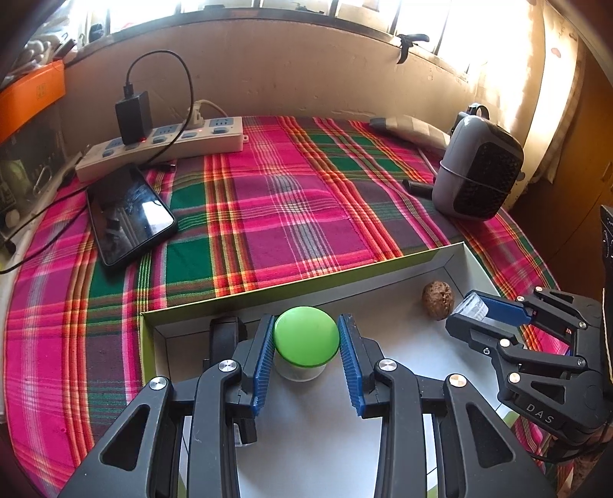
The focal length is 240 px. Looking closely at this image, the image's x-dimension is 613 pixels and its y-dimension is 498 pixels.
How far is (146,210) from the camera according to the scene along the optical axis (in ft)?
0.575

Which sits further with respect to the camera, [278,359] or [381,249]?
[381,249]

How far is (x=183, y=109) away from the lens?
32.3cm

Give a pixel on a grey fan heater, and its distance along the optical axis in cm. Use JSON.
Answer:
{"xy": [479, 169], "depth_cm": 19.2}

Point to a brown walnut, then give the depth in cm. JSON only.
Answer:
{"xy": [438, 300], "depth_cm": 14.8}

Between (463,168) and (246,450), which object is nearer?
(246,450)

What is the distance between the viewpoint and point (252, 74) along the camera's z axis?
0.320 meters

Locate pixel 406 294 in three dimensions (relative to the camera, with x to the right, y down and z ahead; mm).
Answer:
(78, 27, 171)

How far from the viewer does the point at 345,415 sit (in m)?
0.114

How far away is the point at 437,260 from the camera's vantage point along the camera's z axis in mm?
176

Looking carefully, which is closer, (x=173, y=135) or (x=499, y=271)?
(x=499, y=271)

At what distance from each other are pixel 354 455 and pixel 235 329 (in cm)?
10.1

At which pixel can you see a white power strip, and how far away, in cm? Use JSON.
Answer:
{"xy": [161, 144], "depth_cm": 22.7}

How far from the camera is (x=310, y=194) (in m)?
0.227

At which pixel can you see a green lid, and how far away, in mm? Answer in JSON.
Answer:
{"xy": [307, 335], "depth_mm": 108}

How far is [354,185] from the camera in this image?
0.253 m

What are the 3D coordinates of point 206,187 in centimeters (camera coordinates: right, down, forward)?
(-10.0, -7.3, 21.5)

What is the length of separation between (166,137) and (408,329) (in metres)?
0.336

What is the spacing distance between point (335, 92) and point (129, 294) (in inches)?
18.99

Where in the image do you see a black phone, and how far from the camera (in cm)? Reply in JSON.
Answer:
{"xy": [128, 213], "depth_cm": 17.1}

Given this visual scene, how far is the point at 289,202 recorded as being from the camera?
0.220 meters

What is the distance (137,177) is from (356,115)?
0.443m
